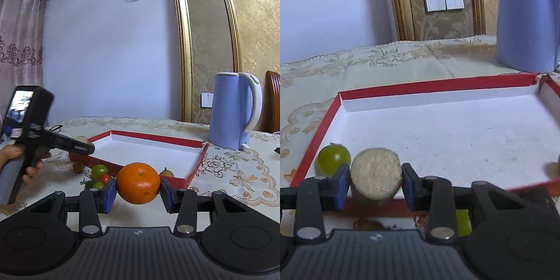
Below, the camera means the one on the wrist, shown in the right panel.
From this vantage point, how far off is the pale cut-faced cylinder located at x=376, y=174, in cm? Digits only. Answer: 12.8
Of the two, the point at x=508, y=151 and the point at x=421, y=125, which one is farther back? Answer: point at x=421, y=125
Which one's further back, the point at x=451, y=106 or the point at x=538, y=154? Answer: point at x=451, y=106
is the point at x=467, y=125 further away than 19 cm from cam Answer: yep
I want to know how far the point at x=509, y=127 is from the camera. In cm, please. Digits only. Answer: 27.5
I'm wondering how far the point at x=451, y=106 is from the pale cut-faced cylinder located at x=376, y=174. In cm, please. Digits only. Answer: 21.0
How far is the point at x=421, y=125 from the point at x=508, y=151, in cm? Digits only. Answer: 11.4
